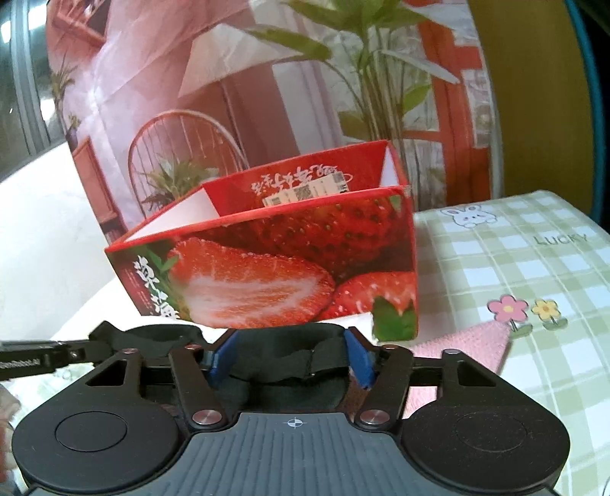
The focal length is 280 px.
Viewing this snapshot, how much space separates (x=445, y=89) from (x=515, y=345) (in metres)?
0.450

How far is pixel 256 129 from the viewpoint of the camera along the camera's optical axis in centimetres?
53.7

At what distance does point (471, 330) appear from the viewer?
0.628 ft

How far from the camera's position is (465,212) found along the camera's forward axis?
393mm

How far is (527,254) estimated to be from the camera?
0.255 meters

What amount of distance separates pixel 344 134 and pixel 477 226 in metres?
0.313

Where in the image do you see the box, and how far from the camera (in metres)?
[266,275], 0.225 metres

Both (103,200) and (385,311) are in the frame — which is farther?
(103,200)

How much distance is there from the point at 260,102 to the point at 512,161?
51.9cm

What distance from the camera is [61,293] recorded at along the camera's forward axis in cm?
93.9

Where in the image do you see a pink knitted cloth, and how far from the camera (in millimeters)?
(476, 343), 177 millimeters

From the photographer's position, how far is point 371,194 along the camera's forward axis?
169 mm

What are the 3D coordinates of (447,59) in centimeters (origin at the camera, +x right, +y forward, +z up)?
(27.3, 34.9, 36.8)

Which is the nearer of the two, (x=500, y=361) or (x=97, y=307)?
(x=500, y=361)

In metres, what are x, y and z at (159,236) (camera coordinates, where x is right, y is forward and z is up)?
(-0.121, 0.236, 0.028)

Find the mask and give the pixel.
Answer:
(275, 343)

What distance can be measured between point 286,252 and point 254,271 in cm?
3.5

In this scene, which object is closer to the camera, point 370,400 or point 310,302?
point 370,400

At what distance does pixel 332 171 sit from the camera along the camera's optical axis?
389 millimetres

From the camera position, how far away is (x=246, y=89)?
488 mm
